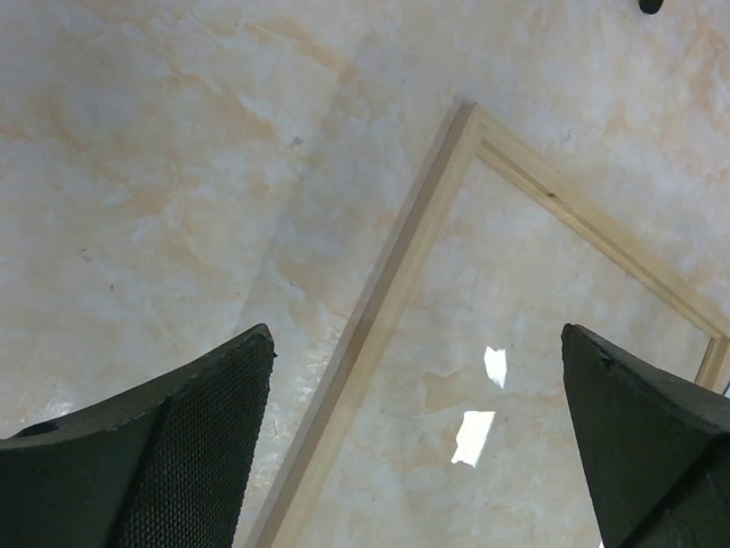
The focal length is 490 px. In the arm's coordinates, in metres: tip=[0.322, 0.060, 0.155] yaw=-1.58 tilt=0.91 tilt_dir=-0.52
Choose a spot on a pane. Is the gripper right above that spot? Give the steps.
Pane: pixel (514, 279)
Spot straight below the gripper: (282, 285)
Offset right in the picture: about 0.167 m
Offset up in the picture: about -0.006 m
Picture right, in the arm's axes = (cos(yaw), sin(yaw)) = (cos(-1.58), sin(-1.58)) = (-0.009, -1.000)
Picture up, in the arm's axes = (-sin(yaw), cos(yaw)) = (1.000, -0.009)
Move = offset right * picture right + offset up * picture up = 0.167 * (-0.009, -1.000) + (-0.006) * (1.000, -0.009) = (-0.008, -0.167) m
Goal = tip + move = (0.322, 0.060) + (-0.008, -0.167) = (0.314, -0.107) m
Distance to move = sqrt((-0.008)^2 + (-0.167)^2) = 0.167 m
Lined up (within 0.02 m)? 0.167 >= 0.02, so no
